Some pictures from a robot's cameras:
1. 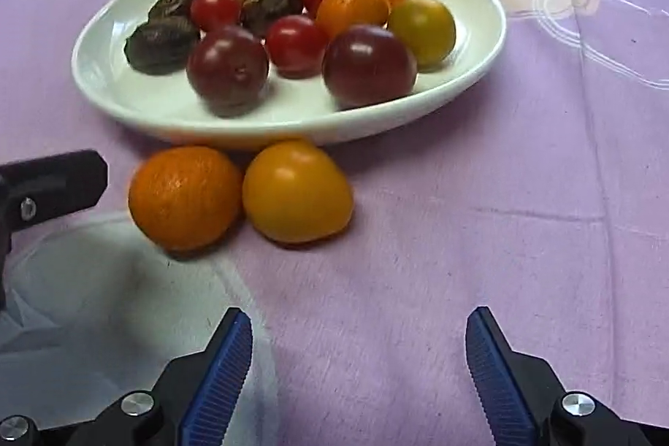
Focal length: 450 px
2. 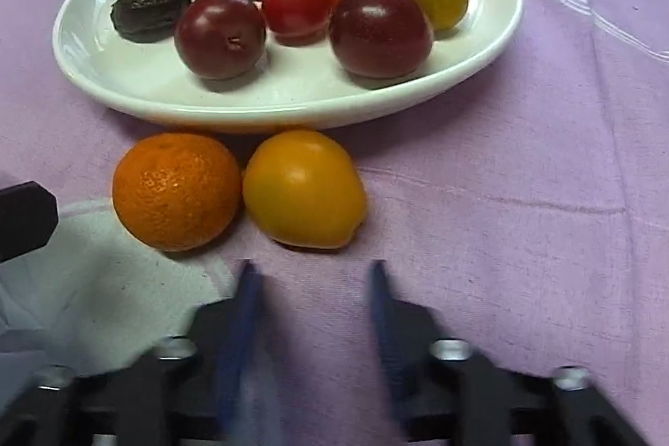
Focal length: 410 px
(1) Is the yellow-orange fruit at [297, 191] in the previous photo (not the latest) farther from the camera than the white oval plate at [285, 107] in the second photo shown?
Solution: Yes.
